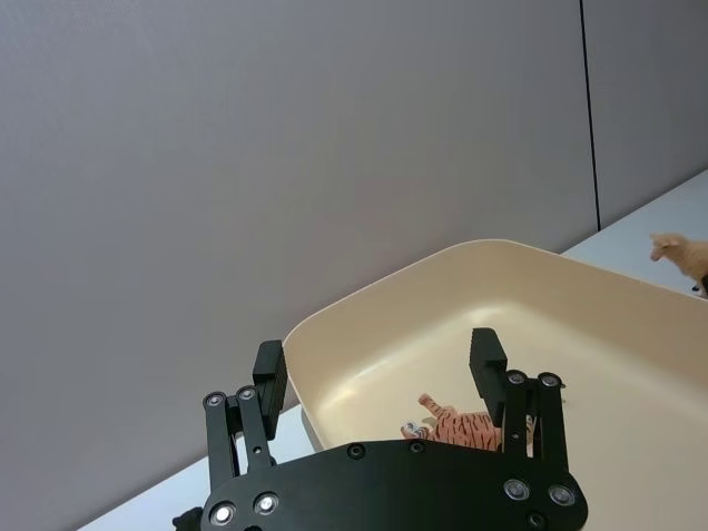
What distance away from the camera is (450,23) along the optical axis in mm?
383

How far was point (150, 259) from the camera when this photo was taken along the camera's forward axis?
328mm

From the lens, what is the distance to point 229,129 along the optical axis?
32.7 centimetres

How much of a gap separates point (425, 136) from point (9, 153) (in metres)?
0.316

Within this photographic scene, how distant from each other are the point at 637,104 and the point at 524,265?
292 millimetres

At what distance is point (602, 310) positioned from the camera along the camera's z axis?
33.7 cm

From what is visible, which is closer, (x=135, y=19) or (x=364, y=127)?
(x=135, y=19)

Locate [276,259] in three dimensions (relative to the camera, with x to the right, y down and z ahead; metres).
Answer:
(-0.066, -0.005, 0.373)

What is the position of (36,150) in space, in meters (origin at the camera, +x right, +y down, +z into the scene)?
(-0.203, -0.073, 0.278)

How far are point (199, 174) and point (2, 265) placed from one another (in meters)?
0.140

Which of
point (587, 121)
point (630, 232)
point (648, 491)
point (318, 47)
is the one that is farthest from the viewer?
point (630, 232)

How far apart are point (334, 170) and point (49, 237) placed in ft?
0.703

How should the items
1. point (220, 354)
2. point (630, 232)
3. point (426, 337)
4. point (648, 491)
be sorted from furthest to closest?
point (630, 232) > point (426, 337) > point (220, 354) > point (648, 491)

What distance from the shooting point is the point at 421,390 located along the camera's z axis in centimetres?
37.2

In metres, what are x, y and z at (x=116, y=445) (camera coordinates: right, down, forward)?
(-0.191, 0.145, 0.354)

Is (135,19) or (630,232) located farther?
(630,232)

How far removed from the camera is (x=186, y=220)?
332 mm

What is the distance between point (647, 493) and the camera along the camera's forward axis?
0.254m

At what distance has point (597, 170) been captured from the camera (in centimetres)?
51.9

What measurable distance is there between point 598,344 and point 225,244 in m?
0.308

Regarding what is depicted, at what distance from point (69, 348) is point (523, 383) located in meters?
0.315

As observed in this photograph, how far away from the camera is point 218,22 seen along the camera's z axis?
0.994 ft

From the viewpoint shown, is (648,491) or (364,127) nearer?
(648,491)
